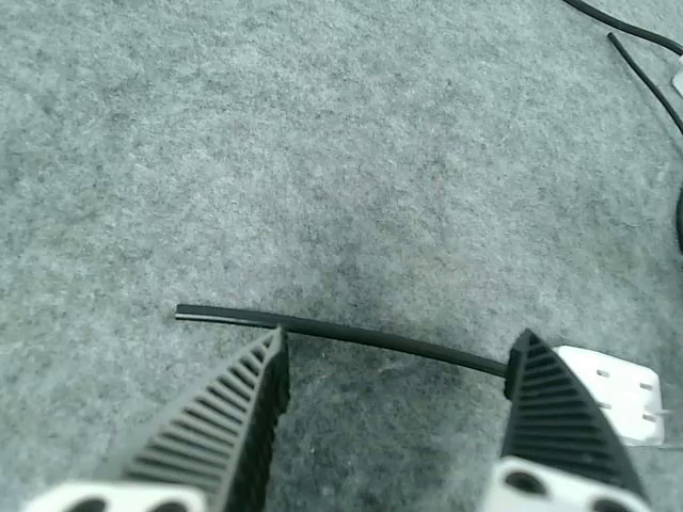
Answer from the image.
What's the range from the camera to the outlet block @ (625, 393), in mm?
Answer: About 181 millimeters.
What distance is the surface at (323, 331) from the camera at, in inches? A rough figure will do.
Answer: It's roughly 7 inches from the lens.
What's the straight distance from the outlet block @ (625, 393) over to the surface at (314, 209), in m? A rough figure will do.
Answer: Around 0.14 meters.
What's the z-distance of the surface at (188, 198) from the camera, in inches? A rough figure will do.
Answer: Its depth is about 7 inches.
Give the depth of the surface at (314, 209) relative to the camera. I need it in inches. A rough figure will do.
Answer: Roughly 7 inches from the viewpoint.
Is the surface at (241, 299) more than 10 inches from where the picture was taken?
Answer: No
